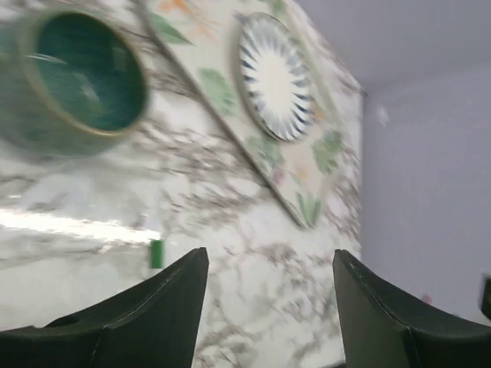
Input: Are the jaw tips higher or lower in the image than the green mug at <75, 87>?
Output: lower
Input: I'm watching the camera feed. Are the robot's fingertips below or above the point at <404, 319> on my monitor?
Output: above
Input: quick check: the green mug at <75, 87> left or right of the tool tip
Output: left
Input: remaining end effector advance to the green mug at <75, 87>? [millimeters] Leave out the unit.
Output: 200
